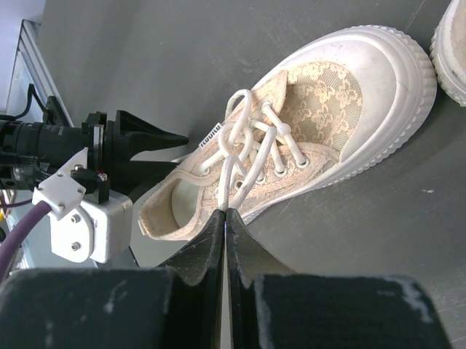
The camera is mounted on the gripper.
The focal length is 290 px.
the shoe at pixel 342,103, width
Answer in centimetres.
Around 8.8 centimetres.
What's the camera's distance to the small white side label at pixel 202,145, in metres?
Around 0.228 metres.
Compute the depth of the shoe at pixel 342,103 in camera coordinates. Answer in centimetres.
Around 17.6 centimetres.
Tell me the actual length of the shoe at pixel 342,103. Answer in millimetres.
Around 237 millimetres.
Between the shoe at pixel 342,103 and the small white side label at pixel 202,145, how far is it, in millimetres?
Around 107 millimetres.
